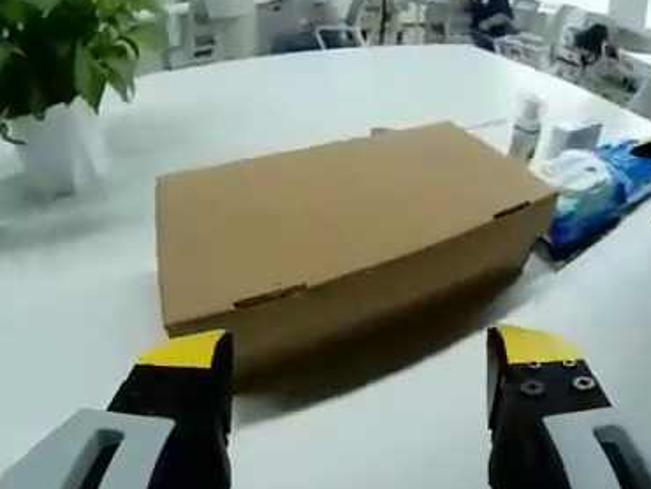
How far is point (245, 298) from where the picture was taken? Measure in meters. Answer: 0.197 m
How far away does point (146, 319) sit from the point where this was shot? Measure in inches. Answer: 11.4 in
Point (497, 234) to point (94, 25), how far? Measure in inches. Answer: 19.4 in
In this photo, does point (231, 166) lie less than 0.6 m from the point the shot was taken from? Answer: yes
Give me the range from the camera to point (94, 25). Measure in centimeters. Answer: 33.4 cm
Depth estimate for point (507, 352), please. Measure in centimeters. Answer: 9.3 cm
